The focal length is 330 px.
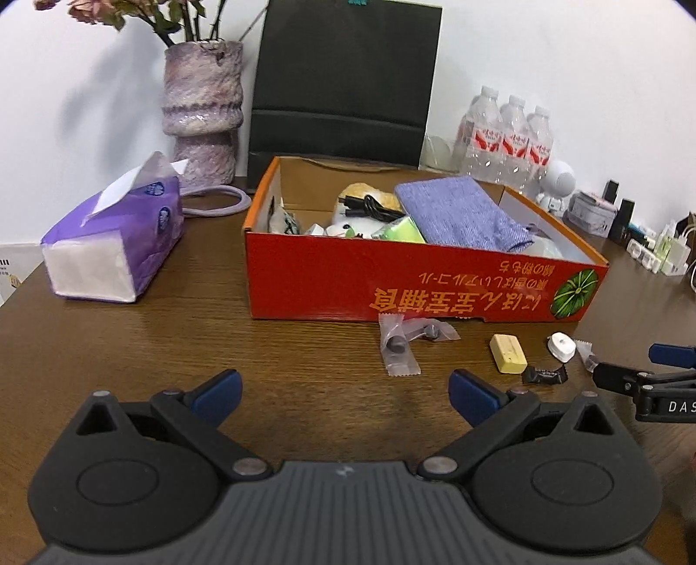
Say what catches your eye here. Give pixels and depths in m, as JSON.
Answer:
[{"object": "black clip", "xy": [543, 375], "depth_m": 0.205}, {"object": "red cardboard box", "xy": [435, 282], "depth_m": 0.226}, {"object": "yellow block", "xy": [507, 359], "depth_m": 0.211}, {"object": "black paper bag", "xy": [344, 82], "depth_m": 0.388}, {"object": "purple cloth", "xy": [460, 217], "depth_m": 0.293}, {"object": "purple tissue pack", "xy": [117, 247], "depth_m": 0.197}]

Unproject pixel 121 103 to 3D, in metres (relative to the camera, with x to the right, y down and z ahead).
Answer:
(-0.435, -0.368, 0.439)

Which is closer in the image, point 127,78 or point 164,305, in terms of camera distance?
point 164,305

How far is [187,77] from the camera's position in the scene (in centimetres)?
34.4

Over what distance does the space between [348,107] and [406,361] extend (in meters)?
0.367

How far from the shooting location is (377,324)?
0.806 ft

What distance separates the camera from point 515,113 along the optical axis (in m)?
0.482

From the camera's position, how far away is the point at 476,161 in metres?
0.522

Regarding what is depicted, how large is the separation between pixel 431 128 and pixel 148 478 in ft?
2.057

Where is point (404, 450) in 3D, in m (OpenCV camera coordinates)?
(0.033, 0.087, 0.162)

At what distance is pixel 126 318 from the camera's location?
0.216 m

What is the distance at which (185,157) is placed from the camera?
0.429 m

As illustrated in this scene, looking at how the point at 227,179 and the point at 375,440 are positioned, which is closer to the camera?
the point at 375,440

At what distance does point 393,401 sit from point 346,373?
0.035 meters

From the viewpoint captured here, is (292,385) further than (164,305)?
No

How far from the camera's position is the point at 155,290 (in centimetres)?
24.8

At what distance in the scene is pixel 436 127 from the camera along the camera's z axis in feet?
1.754
